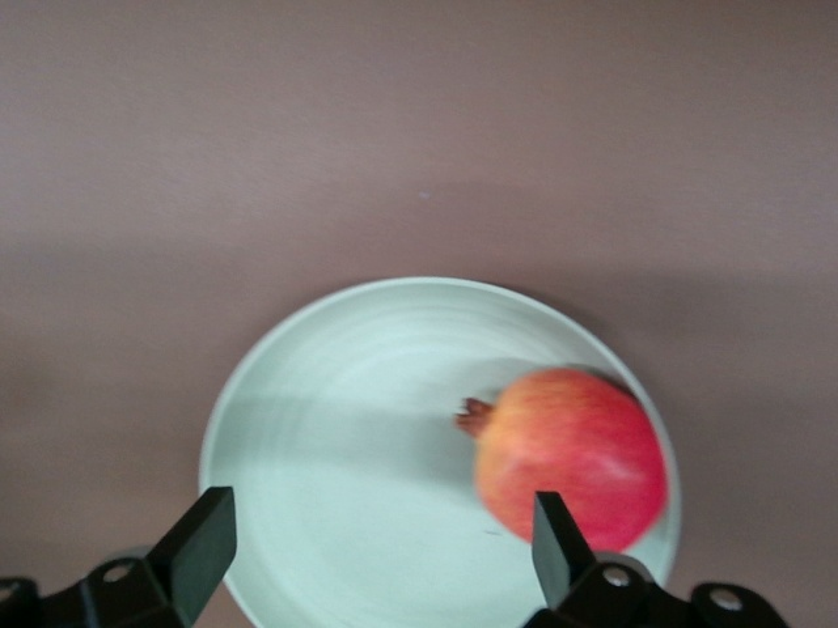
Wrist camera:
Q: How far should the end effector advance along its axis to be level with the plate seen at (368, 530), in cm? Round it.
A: Roughly 9 cm ahead of the tips.
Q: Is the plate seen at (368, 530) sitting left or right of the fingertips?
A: For the plate seen at (368, 530), it's left.
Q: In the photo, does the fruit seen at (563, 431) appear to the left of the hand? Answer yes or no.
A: no
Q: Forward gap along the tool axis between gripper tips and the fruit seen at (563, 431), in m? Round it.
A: Something like 0.02 m.
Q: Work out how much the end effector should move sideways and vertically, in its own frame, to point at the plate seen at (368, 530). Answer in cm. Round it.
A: Move the gripper 2 cm left and 6 cm down.
